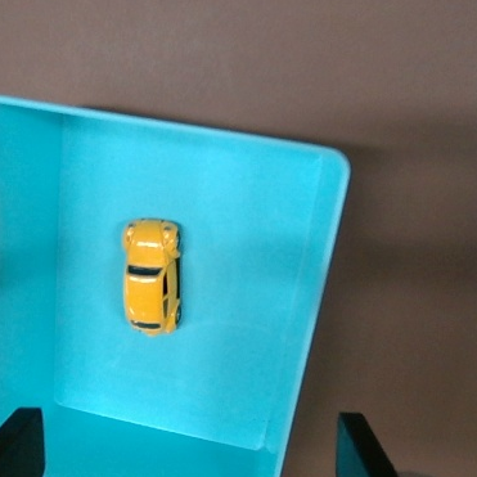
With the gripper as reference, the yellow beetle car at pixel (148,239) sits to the left.
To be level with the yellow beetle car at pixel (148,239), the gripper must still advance 10.1 in.
